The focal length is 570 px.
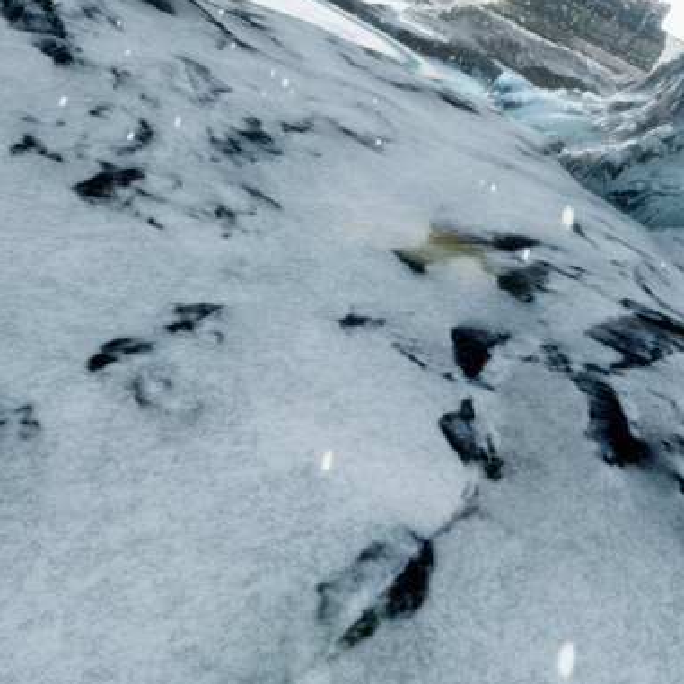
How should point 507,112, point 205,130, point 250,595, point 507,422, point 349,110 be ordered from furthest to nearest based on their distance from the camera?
point 507,112
point 349,110
point 205,130
point 507,422
point 250,595

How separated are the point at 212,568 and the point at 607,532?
235 centimetres

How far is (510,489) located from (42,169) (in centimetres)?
415

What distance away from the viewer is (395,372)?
3914mm

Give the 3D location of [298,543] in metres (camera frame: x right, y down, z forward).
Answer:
(-0.18, 0.92, 2.67)

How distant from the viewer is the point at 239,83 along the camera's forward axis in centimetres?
762

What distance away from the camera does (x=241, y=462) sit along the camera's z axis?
2.93 m

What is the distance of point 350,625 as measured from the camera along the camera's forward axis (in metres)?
2.43

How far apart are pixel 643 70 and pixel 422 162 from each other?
40969mm

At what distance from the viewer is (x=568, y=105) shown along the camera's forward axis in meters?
15.1

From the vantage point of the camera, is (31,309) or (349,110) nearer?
(31,309)

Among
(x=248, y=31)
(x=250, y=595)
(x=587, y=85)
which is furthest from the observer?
(x=587, y=85)

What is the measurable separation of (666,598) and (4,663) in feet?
10.5

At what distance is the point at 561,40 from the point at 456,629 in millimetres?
45308

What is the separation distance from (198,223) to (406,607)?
3283 mm

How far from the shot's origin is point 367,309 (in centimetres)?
450

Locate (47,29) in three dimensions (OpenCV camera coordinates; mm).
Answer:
(-3072, -3315, 6426)

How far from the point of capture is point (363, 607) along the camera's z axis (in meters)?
2.51

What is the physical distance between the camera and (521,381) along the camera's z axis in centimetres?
420

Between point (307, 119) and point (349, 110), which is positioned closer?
point (307, 119)

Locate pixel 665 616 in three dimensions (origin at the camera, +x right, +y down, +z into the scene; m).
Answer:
(1.82, 1.54, 3.06)

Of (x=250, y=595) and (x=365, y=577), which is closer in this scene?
(x=250, y=595)

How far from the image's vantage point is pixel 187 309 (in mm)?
3782
